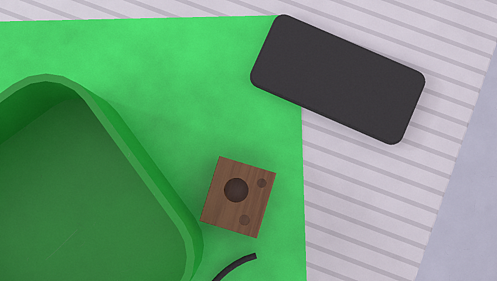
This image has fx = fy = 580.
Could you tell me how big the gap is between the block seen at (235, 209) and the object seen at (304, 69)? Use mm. 70
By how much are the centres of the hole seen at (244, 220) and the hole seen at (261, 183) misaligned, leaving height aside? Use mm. 37
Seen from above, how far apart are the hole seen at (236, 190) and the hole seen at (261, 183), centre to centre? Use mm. 24
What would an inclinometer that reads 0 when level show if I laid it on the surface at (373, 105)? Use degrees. 0
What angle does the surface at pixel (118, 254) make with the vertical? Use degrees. 90
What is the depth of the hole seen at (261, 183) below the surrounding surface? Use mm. 4
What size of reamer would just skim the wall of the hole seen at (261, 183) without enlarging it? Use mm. 8
